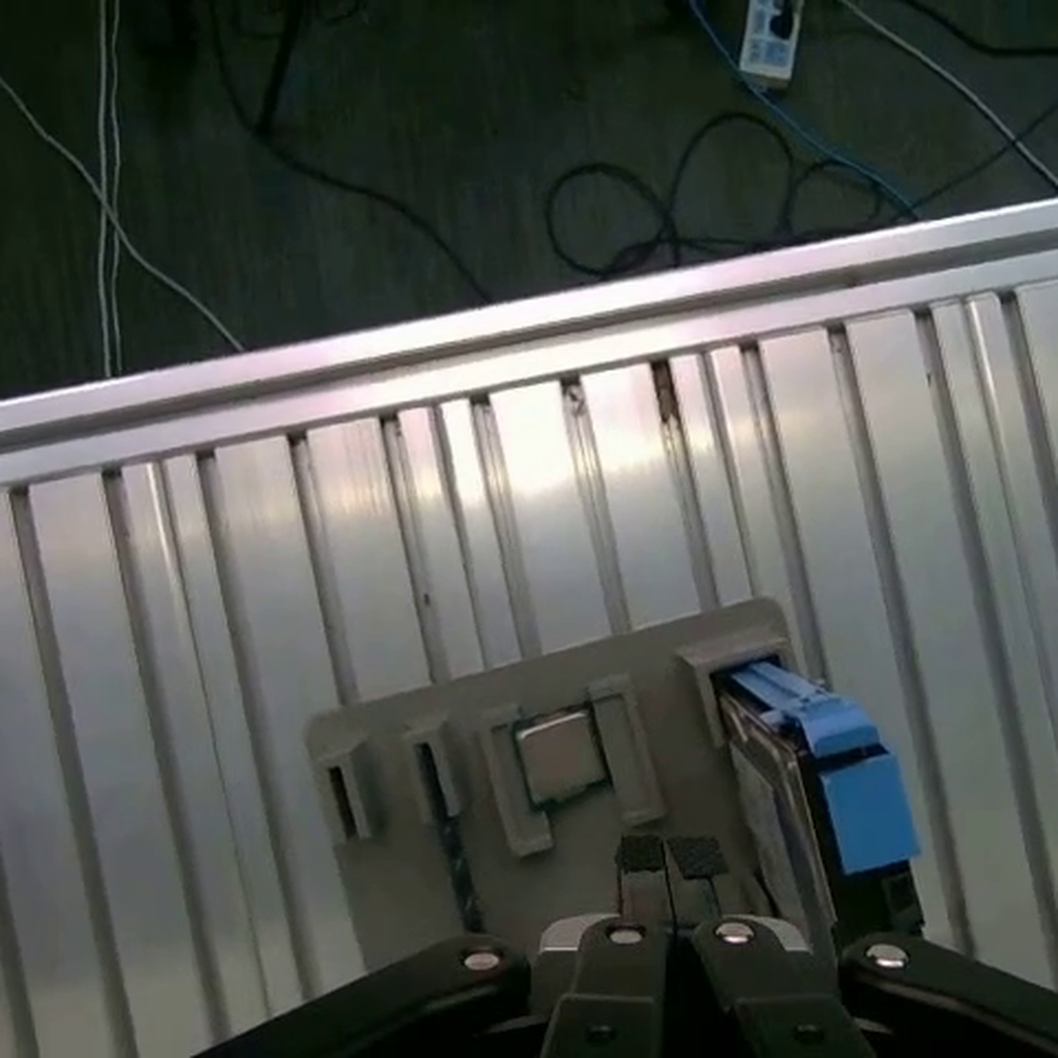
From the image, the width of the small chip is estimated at 32mm.
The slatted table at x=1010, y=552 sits 386mm from the camera.
